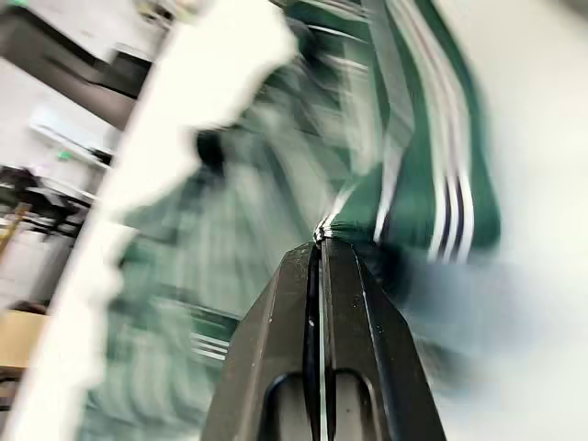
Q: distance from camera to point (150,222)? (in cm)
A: 30.4
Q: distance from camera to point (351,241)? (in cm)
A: 8.7
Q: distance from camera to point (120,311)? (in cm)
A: 28.2
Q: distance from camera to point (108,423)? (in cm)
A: 23.4
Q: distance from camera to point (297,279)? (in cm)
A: 7.0
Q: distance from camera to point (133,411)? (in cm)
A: 21.0
